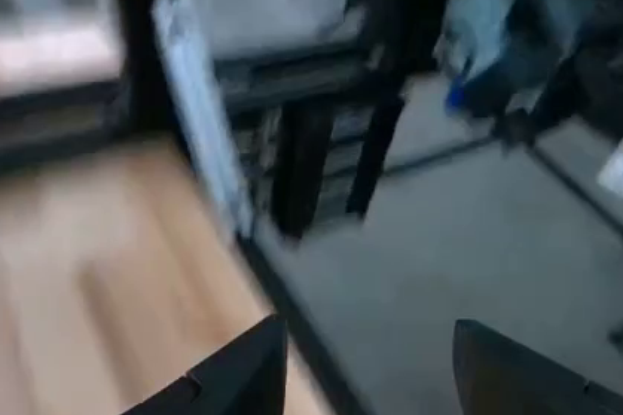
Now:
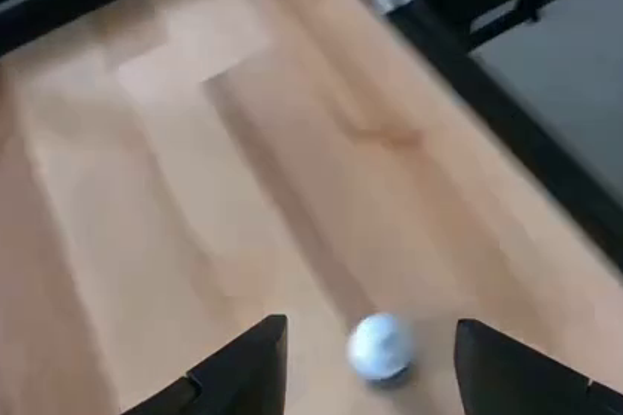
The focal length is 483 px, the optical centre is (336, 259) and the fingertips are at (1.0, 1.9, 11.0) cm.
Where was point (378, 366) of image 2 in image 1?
out of view
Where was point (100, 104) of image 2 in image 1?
out of view
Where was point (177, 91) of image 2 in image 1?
[47, 264]
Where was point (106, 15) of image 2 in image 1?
out of view
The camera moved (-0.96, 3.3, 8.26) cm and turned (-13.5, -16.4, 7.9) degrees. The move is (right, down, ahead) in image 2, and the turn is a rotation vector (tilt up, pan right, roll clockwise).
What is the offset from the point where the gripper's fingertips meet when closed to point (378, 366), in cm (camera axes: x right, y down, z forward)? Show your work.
In image 1: out of view, so can't triangulate
Estimated depth ≈ 13.5 cm
Right of the camera = (x − centre x) × depth / focal length = (378 − 336) × 13.5 / 483 = 1.2 cm
Down from the camera = (y − centre y) × depth / focal length = (366 − 259) × 13.5 / 483 = 3.0 cm
From the fingertips = (right, down, depth) − fingertips = (1.2, 3.0, 13.5) − (1.0, 1.9, 11.0) = (0.2, 1.1, 2.5) cm
Would closing now pinch that exact spot? no
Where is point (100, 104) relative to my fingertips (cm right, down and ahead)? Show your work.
In image 1: out of view, so can't triangulate
Estimated depth ≈ 24.1 cm
Right of the camera = (x − centre x) × depth / focal length = (100 − 336) × 24.1 / 483 = -11.8 cm
Down from the camera = (y − centre y) × depth / focal length = (104 − 259) × 24.1 / 483 = -7.7 cm
From the fingertips = (right, down, depth) − fingertips = (-11.8, -7.7, 24.1) − (1.0, 1.9, 11.0) = (-12.8, -9.6, 13.1) cm
Would closing now pinch that exact spot? no
